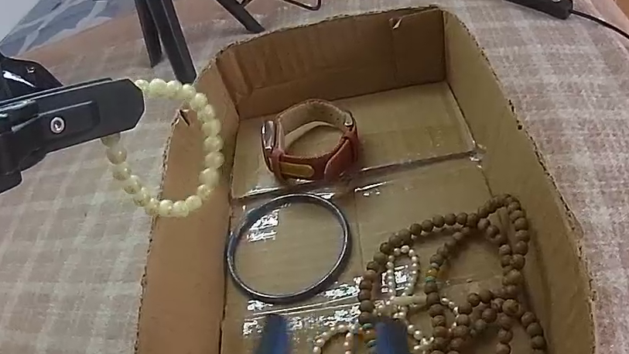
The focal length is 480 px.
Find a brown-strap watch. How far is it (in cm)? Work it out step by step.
Position in the image: (292, 122)
Opposite edges: (261, 140), (358, 140)
Size in pixels = 358 − 261 = 97 px
Actual size ≈ 5.7 cm
Depth = focal length × actual size ÷ size in pixels = 480 × 5.7 ÷ 97 = 28.2 cm
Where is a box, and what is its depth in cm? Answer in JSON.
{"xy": [443, 142], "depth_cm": 28.4}
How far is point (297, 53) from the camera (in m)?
0.312
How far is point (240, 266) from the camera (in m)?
0.264
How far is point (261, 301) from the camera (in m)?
0.246
